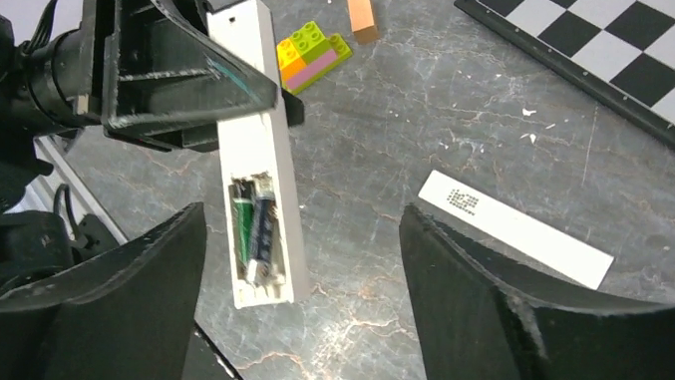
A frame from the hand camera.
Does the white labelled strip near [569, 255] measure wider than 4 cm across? No
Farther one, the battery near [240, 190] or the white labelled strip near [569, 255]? The white labelled strip
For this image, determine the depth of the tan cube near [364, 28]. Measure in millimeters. 456 mm
